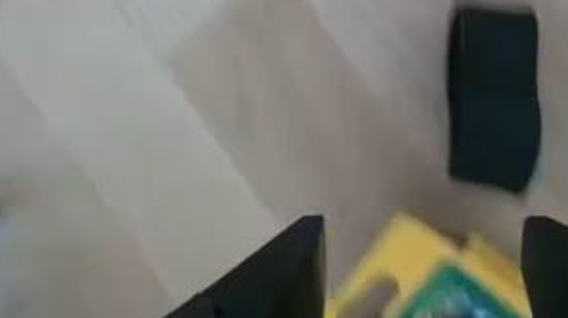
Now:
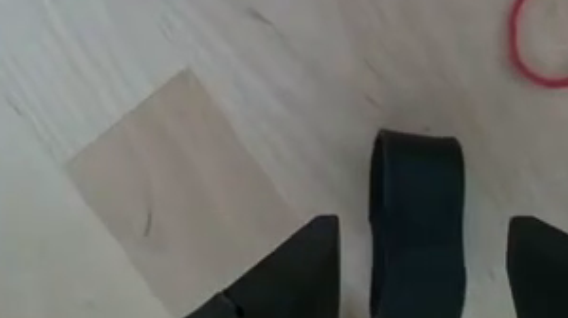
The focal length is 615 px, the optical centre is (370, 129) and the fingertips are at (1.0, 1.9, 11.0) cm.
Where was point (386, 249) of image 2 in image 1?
[462, 109]
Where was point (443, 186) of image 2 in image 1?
[518, 52]
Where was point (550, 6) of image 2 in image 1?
out of view
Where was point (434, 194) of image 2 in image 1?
[509, 60]
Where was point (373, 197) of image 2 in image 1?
[452, 70]
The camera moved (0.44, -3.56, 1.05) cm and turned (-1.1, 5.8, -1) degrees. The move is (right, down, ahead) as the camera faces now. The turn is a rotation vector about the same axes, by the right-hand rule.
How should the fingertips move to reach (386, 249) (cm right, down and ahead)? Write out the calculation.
In image 1: (462, 109)
Lens distortion: small
With the camera's turn undone = (462, 109) rotated by (1.1, -5.8, 1) degrees = (400, 98)
Shift in y = 98 − 249 = -151 px
Pixels from centre = 98 − 129 = -31 px
Depth = (focal length × move down − pixels from centre × move ahead) ÷ shift = (615 × (-3.56) − (-31) × 1.05) ÷ (-151) = (-2189.4 − (-32.55)) ÷ (-151) = -2156.85 ÷ (-151) = 14.3 cm
Right of the camera = (x − centre x) × depth ÷ focal length = (386 − 370) × 14.3 ÷ 615 = 0.4 cm
Down from the camera = (y − centre y) × depth ÷ focal length = (249 − 129) × 14.3 ÷ 615 = 2.8 cm
From the fingertips = (right, down, depth) − fingertips = (0.4, 2.8, 14.3) − (1.0, 1.9, 11.0) = (-0.6, 0.9, 3.3) cm
Between the fingers? no
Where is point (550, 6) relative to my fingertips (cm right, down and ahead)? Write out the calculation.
In image 1: out of view, so can't triangulate
Depth ≈ 15.2 cm
Right of the camera = (x − centre x) × depth ÷ focal length = (550 − 370) × 15.2 ÷ 615 = 4.4 cm
Down from the camera = (y − centre y) × depth ÷ focal length = (6 − 129) × 15.2 ÷ 615 = -3.0 cm
From the fingertips = (right, down, depth) − fingertips = (4.4, -3.0, 15.2) − (1.0, 1.9, 11.0) = (3.4, -4.9, 4.2) cm
Between the fingers? no
